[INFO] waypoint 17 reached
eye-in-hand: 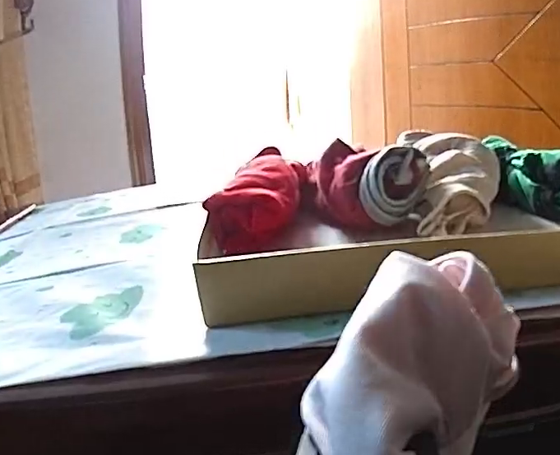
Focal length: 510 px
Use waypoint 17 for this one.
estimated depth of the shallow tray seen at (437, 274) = 0.113 m
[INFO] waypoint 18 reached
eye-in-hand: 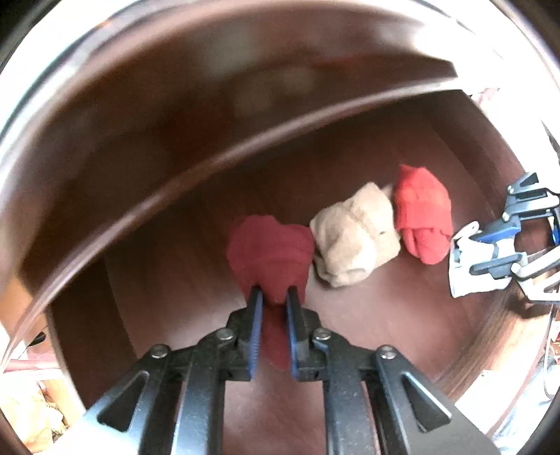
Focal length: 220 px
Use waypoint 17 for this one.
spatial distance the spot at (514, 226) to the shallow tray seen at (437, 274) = 0.257 m
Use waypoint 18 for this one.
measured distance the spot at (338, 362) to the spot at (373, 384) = 0.016 m
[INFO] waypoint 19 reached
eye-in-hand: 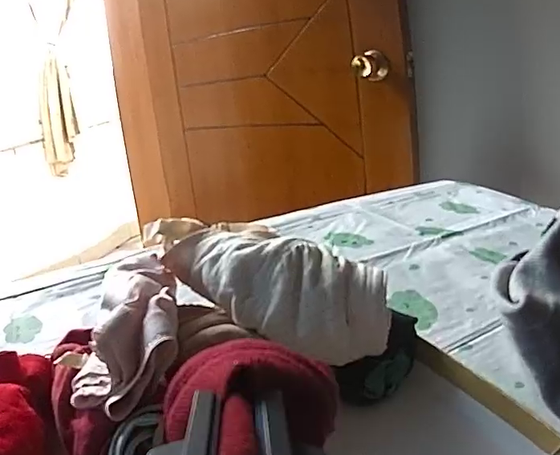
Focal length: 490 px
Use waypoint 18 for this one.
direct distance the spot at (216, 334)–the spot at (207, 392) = 0.031 m
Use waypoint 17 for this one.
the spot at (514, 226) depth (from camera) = 0.335 m
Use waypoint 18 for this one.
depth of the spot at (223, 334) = 0.078 m
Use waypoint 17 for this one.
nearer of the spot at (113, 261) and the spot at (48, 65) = The spot at (113, 261)
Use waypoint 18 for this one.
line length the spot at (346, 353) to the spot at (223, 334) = 0.048 m
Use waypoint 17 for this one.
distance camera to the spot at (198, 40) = 2.684 m
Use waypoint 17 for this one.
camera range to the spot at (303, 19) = 2.934 m
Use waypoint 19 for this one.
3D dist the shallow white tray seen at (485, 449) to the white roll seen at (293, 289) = 0.146 m
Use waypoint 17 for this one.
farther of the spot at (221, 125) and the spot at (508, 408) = The spot at (221, 125)
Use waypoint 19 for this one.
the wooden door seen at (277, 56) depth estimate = 1.091 m
